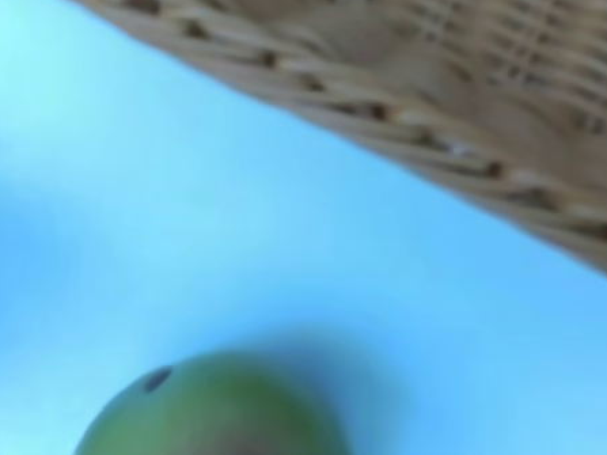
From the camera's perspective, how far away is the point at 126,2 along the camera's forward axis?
0.171m

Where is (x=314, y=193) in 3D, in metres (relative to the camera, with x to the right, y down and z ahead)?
(0.003, -0.010, 0.236)

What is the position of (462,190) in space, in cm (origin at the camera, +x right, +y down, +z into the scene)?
(3.1, -0.7, 16.2)

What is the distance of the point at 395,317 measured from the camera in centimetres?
23.2

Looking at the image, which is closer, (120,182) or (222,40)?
(222,40)

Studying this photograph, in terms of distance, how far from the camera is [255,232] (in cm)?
23.8

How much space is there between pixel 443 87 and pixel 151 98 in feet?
0.313

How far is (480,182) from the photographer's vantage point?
0.527ft

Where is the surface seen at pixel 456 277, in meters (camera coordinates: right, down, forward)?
(0.043, 0.014, 0.230)

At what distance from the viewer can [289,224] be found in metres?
0.237

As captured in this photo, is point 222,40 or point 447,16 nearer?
point 222,40

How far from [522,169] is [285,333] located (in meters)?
0.100

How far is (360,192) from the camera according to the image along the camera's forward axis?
0.769 ft

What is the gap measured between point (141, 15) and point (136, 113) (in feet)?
0.250

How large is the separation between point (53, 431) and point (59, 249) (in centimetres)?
5.5

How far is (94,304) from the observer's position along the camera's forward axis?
9.63 inches

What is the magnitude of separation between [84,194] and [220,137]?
0.045m

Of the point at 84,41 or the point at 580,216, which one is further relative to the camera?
the point at 84,41

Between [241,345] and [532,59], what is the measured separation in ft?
0.367

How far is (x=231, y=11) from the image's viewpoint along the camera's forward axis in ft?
0.564

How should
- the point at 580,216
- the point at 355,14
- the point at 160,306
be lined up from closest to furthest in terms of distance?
1. the point at 580,216
2. the point at 355,14
3. the point at 160,306

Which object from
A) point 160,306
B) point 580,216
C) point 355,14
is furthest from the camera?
point 160,306

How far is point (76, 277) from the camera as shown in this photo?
24.6 centimetres
